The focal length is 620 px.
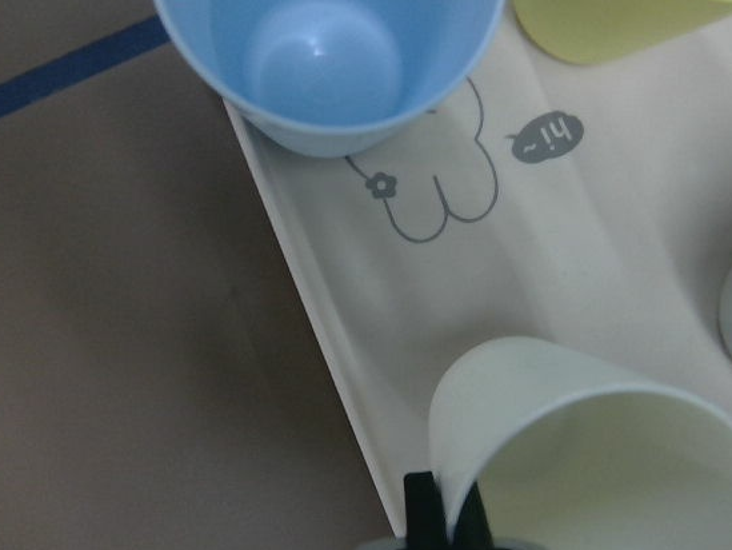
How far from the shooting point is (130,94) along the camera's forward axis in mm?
208

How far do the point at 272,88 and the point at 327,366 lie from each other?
9.5 cm

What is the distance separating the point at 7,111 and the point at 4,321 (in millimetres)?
67

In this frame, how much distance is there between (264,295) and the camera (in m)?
0.212

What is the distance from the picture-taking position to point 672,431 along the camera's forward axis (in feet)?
0.550

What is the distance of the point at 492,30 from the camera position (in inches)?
5.17

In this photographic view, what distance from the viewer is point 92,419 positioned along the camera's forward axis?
0.676 ft

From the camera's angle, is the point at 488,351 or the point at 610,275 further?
the point at 610,275

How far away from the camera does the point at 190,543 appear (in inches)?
8.22

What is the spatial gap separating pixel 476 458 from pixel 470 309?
0.089 meters

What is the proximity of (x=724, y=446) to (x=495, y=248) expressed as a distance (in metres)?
0.097

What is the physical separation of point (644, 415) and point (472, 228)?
0.083m

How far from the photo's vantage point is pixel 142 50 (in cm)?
20.9

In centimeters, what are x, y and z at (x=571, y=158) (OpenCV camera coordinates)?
(7.4, -4.2, 22.2)

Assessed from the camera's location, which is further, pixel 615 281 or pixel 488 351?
pixel 615 281

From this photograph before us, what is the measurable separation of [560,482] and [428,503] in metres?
0.079

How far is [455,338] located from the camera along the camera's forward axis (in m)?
0.218

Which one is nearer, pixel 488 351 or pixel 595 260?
pixel 488 351

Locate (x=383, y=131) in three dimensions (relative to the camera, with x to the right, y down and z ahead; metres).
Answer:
(0.004, -0.033, 0.141)

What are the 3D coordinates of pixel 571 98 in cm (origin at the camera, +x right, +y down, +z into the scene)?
(7.4, -6.4, 22.2)

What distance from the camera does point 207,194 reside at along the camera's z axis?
21.0 cm
